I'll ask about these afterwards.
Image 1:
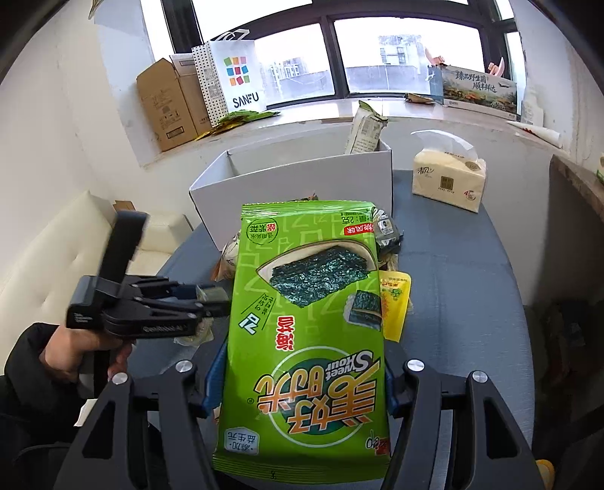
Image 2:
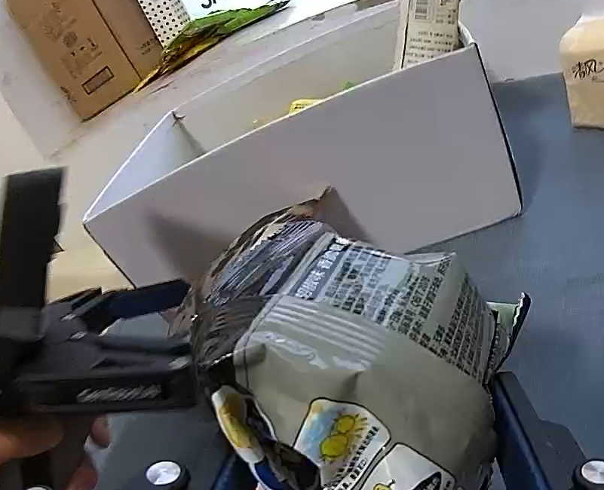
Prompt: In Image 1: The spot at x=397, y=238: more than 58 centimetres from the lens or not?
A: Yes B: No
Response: B

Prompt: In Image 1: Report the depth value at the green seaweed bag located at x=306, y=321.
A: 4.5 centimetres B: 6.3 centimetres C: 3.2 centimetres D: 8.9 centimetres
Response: D

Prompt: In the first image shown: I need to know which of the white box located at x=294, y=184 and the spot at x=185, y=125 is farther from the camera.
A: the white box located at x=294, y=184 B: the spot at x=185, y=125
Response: B

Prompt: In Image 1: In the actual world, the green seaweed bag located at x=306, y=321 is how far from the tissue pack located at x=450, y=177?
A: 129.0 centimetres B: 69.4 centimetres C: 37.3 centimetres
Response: C

